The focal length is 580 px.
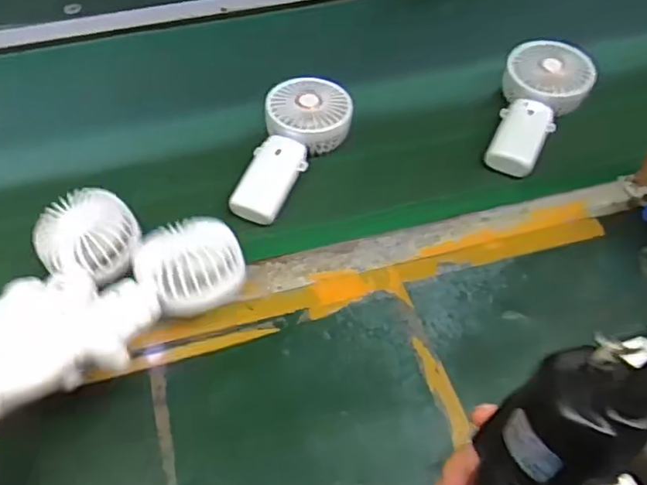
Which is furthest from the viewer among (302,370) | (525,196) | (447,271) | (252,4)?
(252,4)

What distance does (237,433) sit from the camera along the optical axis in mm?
436

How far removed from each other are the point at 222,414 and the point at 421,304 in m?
0.192

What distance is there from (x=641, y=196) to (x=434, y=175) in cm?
19.2

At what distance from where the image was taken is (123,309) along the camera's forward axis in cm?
42.4

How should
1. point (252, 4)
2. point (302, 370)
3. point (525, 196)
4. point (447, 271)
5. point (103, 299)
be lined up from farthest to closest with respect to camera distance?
point (252, 4) > point (525, 196) > point (447, 271) > point (302, 370) > point (103, 299)

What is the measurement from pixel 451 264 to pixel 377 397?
0.483 feet

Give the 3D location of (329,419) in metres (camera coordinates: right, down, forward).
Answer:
(0.004, 0.137, 0.451)

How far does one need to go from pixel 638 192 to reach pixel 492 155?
5.43 inches

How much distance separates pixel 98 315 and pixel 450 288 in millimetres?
297

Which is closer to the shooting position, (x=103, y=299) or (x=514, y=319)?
(x=103, y=299)

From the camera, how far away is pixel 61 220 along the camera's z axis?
49.5 cm

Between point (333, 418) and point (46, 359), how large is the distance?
21.5 cm

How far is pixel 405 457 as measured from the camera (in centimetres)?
42.9

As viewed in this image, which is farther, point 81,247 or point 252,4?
point 252,4

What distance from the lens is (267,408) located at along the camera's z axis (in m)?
0.451

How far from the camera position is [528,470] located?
20.4cm

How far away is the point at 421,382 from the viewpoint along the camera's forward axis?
1.529 ft

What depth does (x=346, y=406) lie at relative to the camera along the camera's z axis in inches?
17.98

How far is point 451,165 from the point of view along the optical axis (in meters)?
0.635

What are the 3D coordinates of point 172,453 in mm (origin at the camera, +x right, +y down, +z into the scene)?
(-111, 156, 420)

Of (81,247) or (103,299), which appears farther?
(81,247)

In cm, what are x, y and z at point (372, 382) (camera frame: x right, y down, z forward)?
(3.8, 11.1, 46.8)
